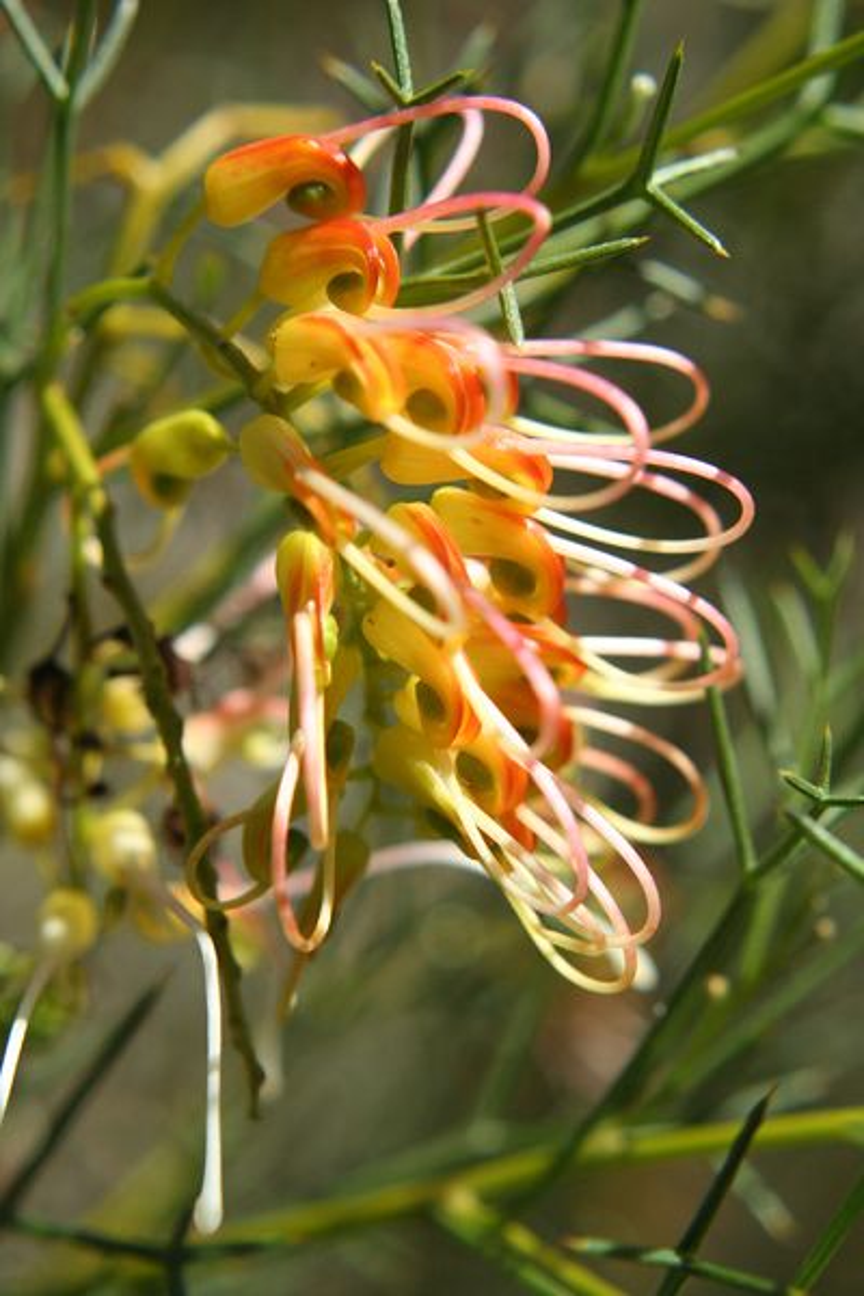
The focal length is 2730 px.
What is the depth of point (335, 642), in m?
0.167
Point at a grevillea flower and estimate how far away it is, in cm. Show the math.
Pixel: (469, 556)
Endpoints: (372, 122), (579, 983)
Size in the image = √((579 - 372)² + (983 - 122)²) = 886 px
Actual size ≈ 5.5 cm
Distance = focal length · actual size / size in the image = 2730 · 5.5 / 886 = 16.9 cm
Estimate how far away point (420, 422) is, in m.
0.165
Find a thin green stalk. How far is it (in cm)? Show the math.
Pixel: (156, 703)
Endpoints: (52, 385), (253, 1111)
Size in the image = √((253 - 52)² + (1111 - 385)²) = 753 px
Actual size ≈ 4.7 cm
Distance = focal length · actual size / size in the image = 2730 · 4.7 / 753 = 17.0 cm
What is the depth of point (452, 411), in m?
0.163
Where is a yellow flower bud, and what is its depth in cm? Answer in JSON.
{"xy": [178, 456], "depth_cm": 17.7}
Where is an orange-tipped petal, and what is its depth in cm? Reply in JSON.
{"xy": [284, 178], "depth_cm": 17.2}
